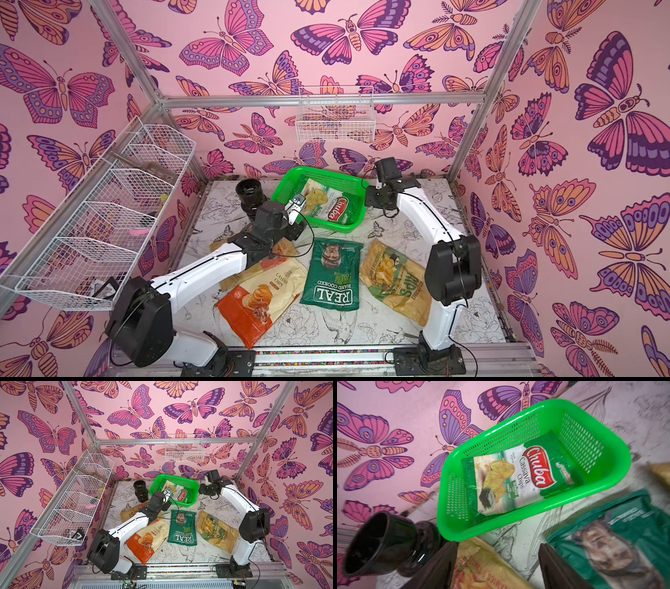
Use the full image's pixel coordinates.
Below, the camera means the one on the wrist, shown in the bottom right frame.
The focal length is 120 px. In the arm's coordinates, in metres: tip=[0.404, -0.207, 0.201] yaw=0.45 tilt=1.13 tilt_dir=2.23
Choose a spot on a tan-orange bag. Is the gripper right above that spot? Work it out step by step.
Tan-orange bag: at (481, 566)
Where the gripper would land: (536, 561)
Error right in the image ≈ -0.114 m
Error up in the image ≈ -0.007 m
Image right, in the arm's axes = (cos(yaw), sin(yaw)) = (cos(0.45), sin(0.45)) = (0.900, 0.435)
Image up, in the arm's axes = (-sin(yaw), cos(yaw)) = (-0.435, 0.900)
Move = error right × image right + error up × image up = -0.114 × (0.900, 0.435) + (-0.007) × (-0.435, 0.900) = (-0.100, -0.056) m
Target = tip + move = (0.404, -0.207) + (-0.100, -0.056) = (0.304, -0.263) m
Distance to move = √((-0.100)² + (-0.056)²) = 0.115 m
Lined up (within 0.02 m)? 0.115 ≥ 0.02, so no
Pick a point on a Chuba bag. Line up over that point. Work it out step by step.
Chuba bag: at (518, 478)
Where the gripper would land: (536, 561)
Error right in the image ≈ -0.006 m
Error up in the image ≈ 0.171 m
Image right, in the arm's axes = (cos(yaw), sin(yaw)) = (cos(0.45), sin(0.45)) = (0.900, 0.435)
Image up, in the arm's axes = (-sin(yaw), cos(yaw)) = (-0.435, 0.900)
Move = error right × image right + error up × image up = -0.006 × (0.900, 0.435) + 0.171 × (-0.435, 0.900) = (-0.080, 0.151) m
Target = tip + move = (0.404, -0.207) + (-0.080, 0.151) = (0.324, -0.056) m
Distance to move = √((-0.080)² + 0.151²) = 0.171 m
Lined up to begin with (within 0.02 m)? 0.171 ≥ 0.02, so no
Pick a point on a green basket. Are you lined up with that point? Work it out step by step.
Green basket: at (618, 467)
Where the gripper would land: (536, 561)
Error right in the image ≈ 0.152 m
Error up in the image ≈ 0.101 m
Image right, in the arm's axes = (cos(yaw), sin(yaw)) = (cos(0.45), sin(0.45)) = (0.900, 0.435)
Image up, in the arm's axes = (-sin(yaw), cos(yaw)) = (-0.435, 0.900)
Move = error right × image right + error up × image up = 0.152 × (0.900, 0.435) + 0.101 × (-0.435, 0.900) = (0.093, 0.157) m
Target = tip + move = (0.404, -0.207) + (0.093, 0.157) = (0.497, -0.050) m
Distance to move = √(0.093² + 0.157²) = 0.182 m
Lined up (within 0.02 m)? 0.182 ≥ 0.02, so no
